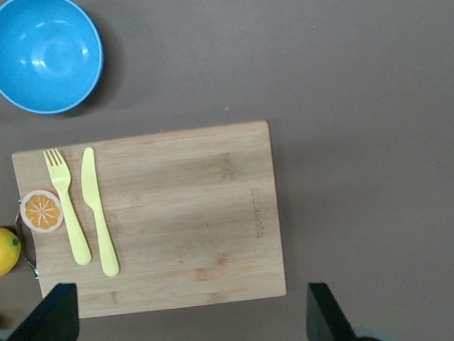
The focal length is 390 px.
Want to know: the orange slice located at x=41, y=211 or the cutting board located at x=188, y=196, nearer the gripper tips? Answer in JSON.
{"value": "cutting board"}
